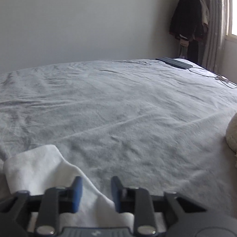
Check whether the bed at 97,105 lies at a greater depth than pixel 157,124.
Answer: yes
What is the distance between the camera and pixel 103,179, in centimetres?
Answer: about 19.8 centimetres
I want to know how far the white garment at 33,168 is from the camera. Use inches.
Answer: about 7.3 inches
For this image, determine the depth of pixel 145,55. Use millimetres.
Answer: about 1923 millimetres
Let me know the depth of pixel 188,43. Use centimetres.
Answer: about 196.5 centimetres
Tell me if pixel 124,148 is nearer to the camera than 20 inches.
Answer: yes
